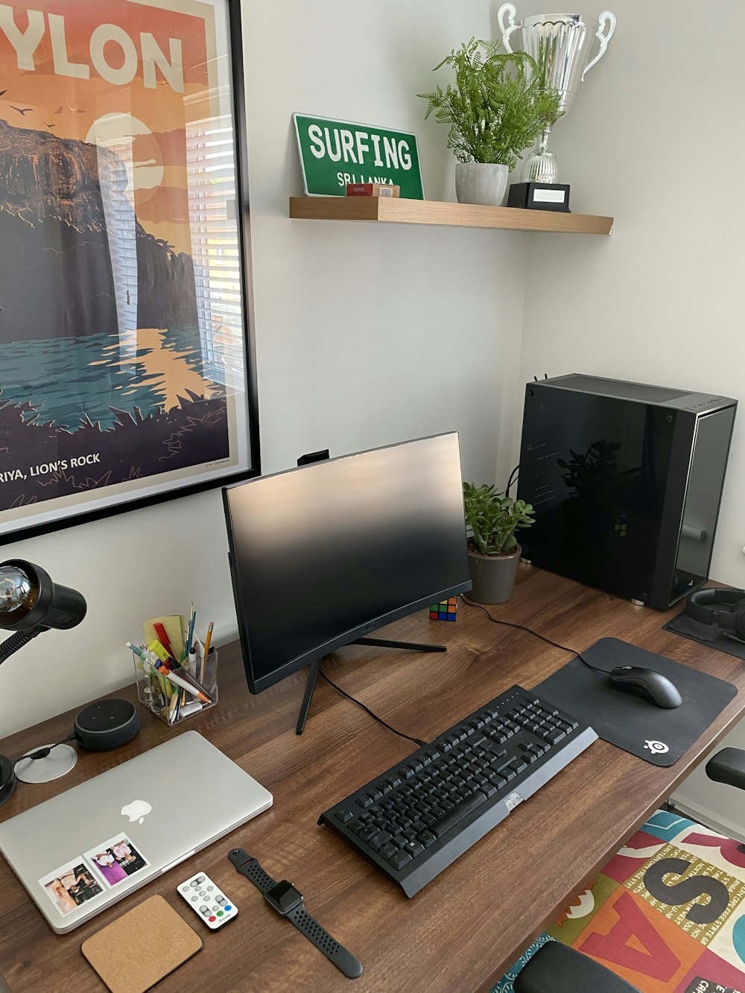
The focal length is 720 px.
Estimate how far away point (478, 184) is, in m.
1.523
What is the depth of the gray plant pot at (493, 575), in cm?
169.5
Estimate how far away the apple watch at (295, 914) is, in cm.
92.7
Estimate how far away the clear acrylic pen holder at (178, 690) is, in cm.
130.1
